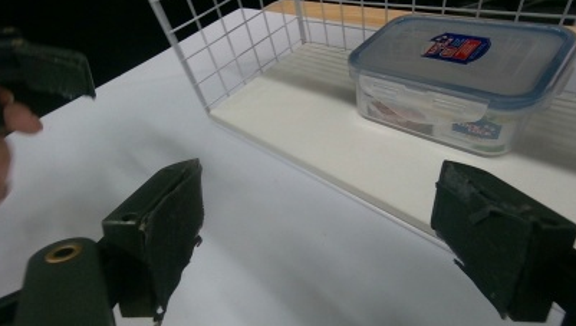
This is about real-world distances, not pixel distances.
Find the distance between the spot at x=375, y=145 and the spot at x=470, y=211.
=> 16.0 cm or so.
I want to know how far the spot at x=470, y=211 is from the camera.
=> The spot at x=470, y=211 sits about 7.8 cm away.
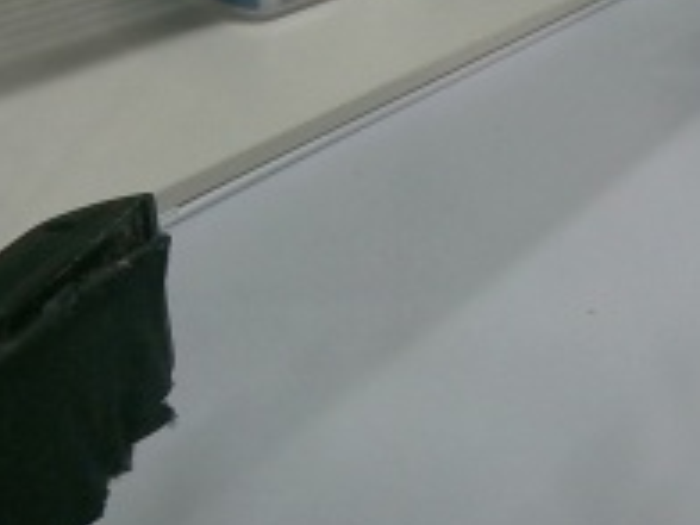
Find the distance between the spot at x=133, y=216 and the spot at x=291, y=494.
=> 11.8 cm or so.
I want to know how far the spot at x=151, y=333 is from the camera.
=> The spot at x=151, y=333 sits about 8.9 cm away.
